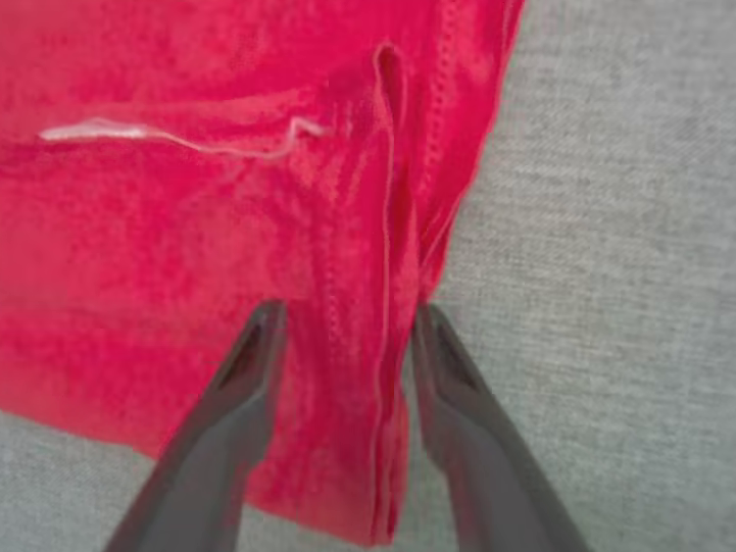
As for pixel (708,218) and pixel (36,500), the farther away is pixel (36,500).
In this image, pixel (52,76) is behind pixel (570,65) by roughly 2.1 centimeters.
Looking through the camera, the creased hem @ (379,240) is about 10.7 centimeters away.
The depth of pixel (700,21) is 10.1 centimeters.
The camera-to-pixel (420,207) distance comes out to 11.0 centimeters.
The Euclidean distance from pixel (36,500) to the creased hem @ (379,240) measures 12.2 centimeters.
